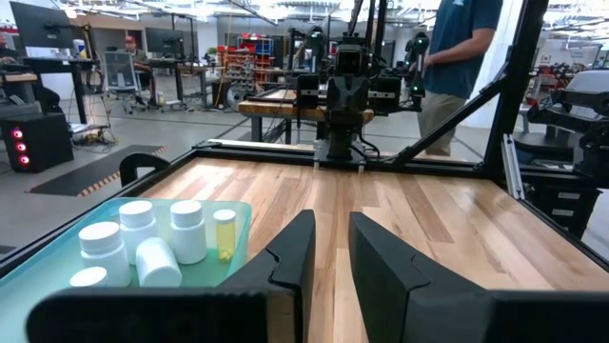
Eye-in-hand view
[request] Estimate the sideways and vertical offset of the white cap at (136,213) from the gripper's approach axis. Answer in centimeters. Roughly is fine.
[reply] To line the gripper up with the white cap at (136,213) in its own frame, it should move 21 cm to the left and 11 cm down.
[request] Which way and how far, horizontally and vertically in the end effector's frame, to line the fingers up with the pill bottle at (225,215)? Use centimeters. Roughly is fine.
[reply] Aligning the claw with the pill bottle at (225,215) in the gripper's frame takes 11 cm to the left and 12 cm down.
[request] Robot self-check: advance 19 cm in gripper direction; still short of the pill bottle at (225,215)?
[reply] yep
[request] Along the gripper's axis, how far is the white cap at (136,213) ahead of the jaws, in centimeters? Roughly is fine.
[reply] The fingertips would draw even with the white cap at (136,213) after a forward move of 22 cm.
